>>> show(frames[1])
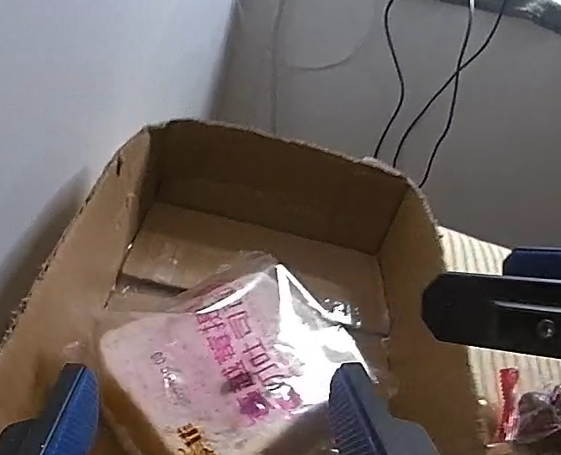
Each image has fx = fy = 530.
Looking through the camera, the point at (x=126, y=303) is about 10 inches away.
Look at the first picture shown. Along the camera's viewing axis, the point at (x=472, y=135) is 27 inches out.
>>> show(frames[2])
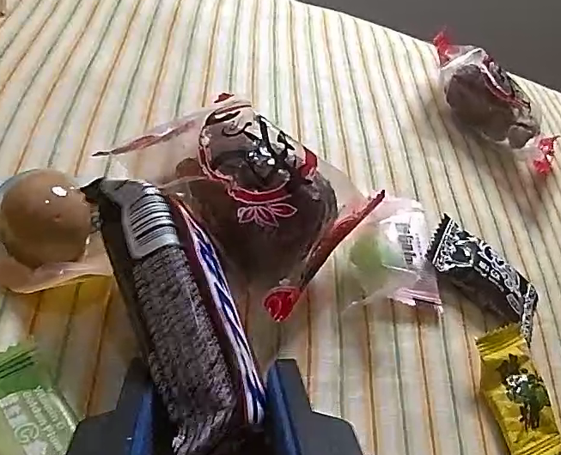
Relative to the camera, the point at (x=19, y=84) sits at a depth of 7 inches.
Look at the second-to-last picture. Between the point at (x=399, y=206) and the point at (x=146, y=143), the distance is 6 inches.
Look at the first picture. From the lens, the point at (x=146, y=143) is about 12 inches away.
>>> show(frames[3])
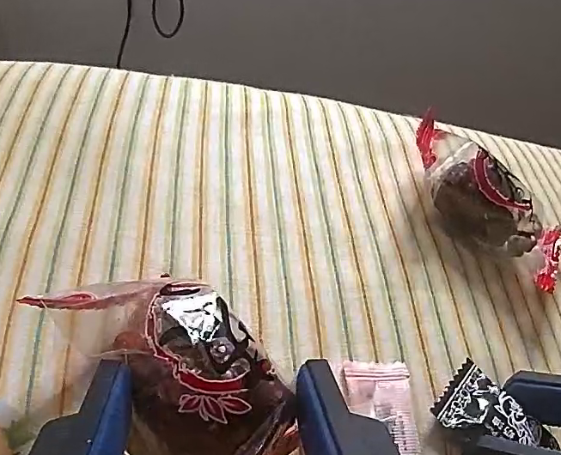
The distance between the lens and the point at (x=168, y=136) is 8 inches.
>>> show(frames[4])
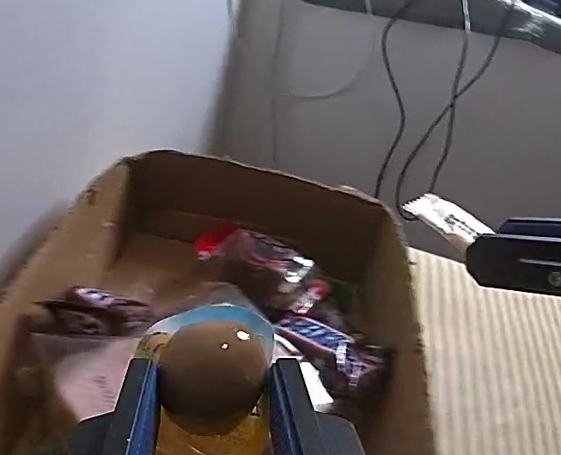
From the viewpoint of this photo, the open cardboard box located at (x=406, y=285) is 10 inches away.
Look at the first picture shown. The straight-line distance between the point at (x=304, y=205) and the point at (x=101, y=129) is 5 inches.
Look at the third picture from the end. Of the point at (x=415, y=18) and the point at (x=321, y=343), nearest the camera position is the point at (x=321, y=343).
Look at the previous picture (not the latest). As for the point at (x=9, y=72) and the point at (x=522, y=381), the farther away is the point at (x=9, y=72).
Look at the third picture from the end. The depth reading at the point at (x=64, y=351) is 5 inches.
